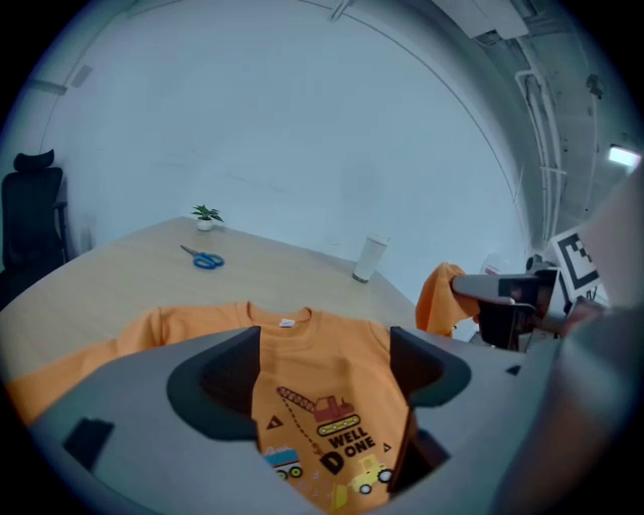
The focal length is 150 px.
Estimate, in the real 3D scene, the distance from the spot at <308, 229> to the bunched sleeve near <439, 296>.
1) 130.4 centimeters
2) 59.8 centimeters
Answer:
2) 59.8 centimeters
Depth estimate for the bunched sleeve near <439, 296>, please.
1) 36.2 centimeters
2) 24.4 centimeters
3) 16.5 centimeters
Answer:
3) 16.5 centimeters
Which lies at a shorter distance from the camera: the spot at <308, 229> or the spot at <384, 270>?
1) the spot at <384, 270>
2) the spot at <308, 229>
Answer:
2) the spot at <308, 229>
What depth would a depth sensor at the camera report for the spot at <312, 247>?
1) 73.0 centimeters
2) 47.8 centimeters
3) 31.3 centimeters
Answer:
1) 73.0 centimeters
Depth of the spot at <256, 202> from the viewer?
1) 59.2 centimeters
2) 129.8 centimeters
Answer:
1) 59.2 centimeters
